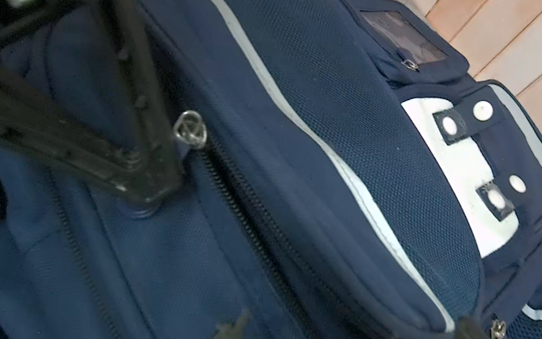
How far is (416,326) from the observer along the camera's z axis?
0.447 feet

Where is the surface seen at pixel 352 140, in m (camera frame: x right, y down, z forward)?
(0.043, -0.014, 0.194)

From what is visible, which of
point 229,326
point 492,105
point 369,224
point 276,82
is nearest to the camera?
point 229,326

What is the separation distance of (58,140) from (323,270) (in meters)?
0.089

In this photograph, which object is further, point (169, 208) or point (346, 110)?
point (346, 110)

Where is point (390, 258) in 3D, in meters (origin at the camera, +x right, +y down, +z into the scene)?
(0.049, 0.033, 0.153)

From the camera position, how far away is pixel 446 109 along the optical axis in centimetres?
28.3

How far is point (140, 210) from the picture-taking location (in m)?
0.140

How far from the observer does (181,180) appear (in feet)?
0.470

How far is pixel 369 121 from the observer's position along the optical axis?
0.206 metres

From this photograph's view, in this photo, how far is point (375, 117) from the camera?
0.210 m

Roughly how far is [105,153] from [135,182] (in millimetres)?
12

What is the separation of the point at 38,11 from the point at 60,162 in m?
0.042

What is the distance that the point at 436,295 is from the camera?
0.521 feet

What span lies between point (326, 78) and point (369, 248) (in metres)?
0.099

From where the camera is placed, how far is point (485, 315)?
0.212 m

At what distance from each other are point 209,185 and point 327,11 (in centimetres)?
16.7

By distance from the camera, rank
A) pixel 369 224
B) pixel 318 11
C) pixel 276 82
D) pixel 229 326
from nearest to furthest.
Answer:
pixel 229 326 < pixel 369 224 < pixel 276 82 < pixel 318 11

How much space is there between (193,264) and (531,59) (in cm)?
55.3

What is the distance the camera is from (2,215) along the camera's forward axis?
137 mm

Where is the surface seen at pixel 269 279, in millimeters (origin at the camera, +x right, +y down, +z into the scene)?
(1, 34, 138)

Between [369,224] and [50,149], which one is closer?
[50,149]

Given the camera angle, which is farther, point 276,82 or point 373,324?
point 276,82
